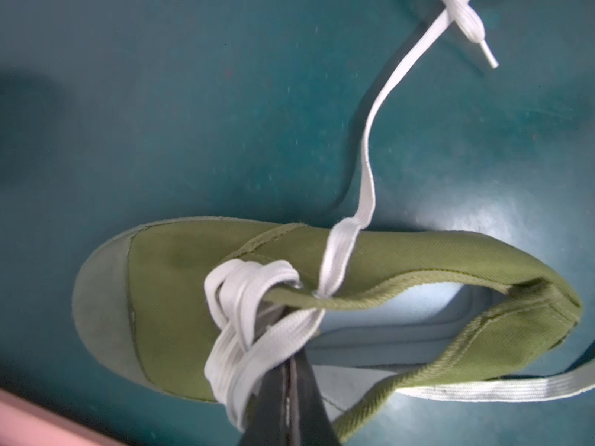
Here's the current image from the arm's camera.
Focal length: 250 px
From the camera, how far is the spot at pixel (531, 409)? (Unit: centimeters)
17.9 cm
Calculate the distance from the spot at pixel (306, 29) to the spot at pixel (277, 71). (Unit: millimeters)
35 mm
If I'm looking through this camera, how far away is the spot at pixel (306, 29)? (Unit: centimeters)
17.1 cm
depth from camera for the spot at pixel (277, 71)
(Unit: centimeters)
17.1 cm
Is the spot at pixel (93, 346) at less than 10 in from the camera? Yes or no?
Yes
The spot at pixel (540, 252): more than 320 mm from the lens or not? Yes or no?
No
